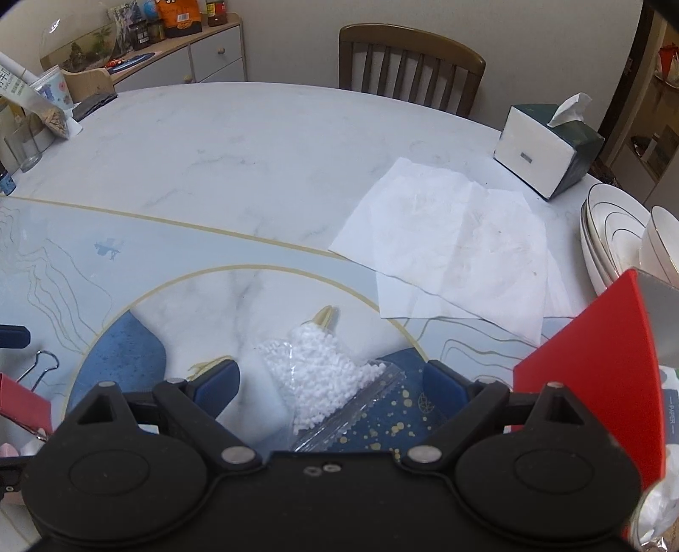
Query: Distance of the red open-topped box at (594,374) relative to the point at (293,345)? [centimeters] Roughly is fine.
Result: ~14 cm
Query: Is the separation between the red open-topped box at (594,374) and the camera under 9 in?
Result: yes
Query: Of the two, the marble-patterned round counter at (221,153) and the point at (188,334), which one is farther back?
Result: the marble-patterned round counter at (221,153)
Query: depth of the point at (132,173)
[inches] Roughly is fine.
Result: ~11 in
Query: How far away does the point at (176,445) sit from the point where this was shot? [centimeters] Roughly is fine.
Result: ~5 cm
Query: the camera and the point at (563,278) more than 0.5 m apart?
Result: no
